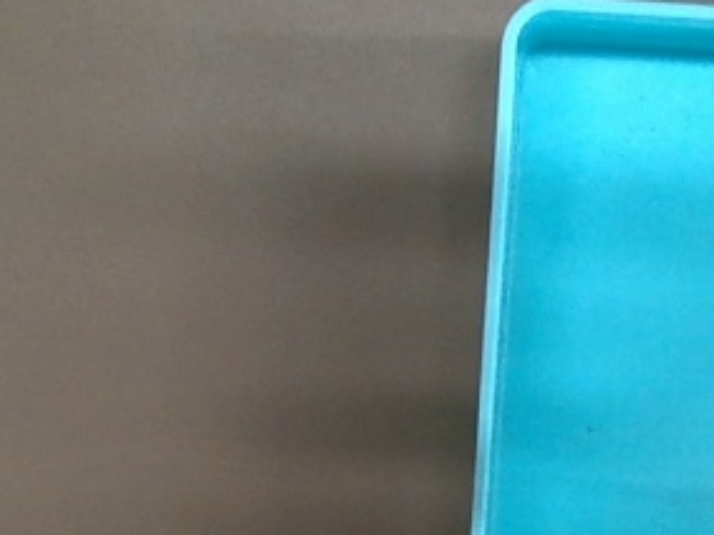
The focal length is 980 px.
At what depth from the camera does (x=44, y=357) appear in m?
0.441

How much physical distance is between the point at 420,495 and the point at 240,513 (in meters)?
0.083

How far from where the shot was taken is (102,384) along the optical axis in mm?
440

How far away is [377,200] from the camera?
16.14 inches

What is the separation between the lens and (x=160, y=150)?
0.416 meters

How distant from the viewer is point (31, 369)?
44.2cm

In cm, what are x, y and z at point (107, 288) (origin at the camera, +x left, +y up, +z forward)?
(10.6, -1.0, 43.1)

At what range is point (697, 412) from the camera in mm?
412

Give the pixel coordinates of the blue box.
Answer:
[495, 402]

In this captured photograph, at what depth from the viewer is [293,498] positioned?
441 millimetres

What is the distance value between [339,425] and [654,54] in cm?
20.2

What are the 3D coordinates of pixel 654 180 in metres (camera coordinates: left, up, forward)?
(-0.121, 0.035, 0.394)

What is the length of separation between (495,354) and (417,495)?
0.472 ft

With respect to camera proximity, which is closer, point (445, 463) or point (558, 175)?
point (558, 175)

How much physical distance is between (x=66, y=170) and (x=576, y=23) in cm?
21.9

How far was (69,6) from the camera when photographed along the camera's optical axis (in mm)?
409
